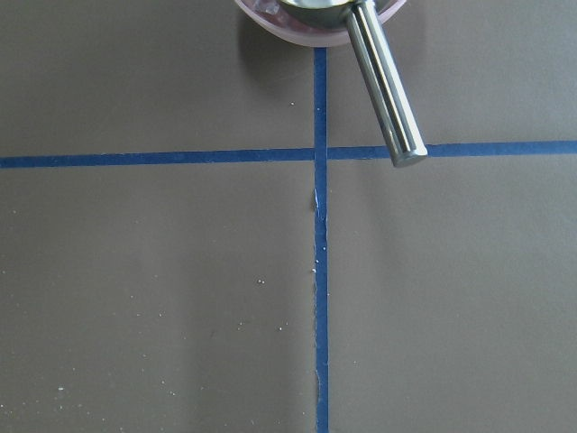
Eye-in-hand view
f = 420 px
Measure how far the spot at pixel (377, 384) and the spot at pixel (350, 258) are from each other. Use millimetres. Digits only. 104
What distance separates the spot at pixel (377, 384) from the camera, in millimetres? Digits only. 337
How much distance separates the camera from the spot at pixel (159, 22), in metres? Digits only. 0.35
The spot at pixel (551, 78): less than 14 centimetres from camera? No
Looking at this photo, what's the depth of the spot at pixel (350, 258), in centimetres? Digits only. 34
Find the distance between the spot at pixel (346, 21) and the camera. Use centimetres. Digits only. 24
